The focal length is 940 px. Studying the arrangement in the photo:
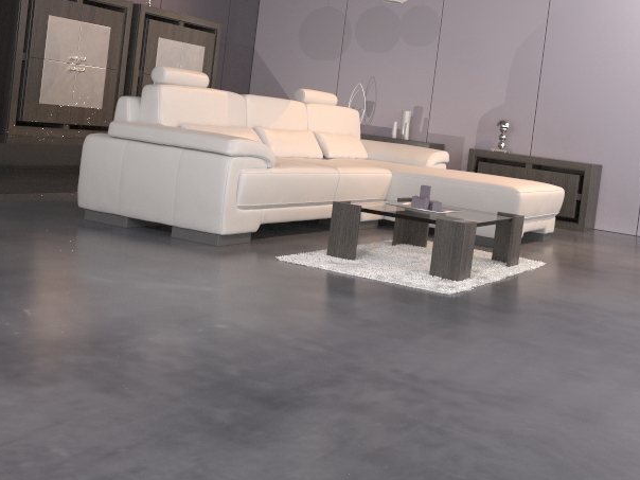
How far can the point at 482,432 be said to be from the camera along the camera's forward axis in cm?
225

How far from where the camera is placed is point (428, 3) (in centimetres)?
847

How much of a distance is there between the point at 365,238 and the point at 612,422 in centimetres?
318

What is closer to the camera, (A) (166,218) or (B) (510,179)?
(A) (166,218)

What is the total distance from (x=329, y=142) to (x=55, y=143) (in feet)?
5.81

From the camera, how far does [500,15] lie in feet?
26.7

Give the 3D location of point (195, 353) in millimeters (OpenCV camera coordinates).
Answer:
(-342, 311, 2683)

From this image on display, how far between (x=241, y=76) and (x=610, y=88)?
3644 mm

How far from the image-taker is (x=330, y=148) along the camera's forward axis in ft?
20.9

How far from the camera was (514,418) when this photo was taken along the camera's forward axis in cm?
239

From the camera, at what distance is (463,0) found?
830 cm

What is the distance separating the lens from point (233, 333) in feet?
9.69

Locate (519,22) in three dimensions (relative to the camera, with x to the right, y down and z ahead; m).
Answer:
(1.76, -1.91, 8.05)

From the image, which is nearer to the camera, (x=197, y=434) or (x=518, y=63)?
(x=197, y=434)

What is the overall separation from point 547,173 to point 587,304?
362 cm

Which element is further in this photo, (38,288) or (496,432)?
(38,288)

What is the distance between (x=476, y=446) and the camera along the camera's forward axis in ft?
7.05

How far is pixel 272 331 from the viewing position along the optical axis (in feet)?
9.96

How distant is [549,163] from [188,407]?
19.3 ft

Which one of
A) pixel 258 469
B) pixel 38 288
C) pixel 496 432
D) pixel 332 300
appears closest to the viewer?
pixel 258 469

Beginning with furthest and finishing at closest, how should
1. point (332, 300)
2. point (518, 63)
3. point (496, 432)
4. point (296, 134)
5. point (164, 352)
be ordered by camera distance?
1. point (518, 63)
2. point (296, 134)
3. point (332, 300)
4. point (164, 352)
5. point (496, 432)

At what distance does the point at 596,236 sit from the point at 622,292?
275 centimetres

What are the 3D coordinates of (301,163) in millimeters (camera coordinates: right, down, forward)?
(-104, -433, 5329)
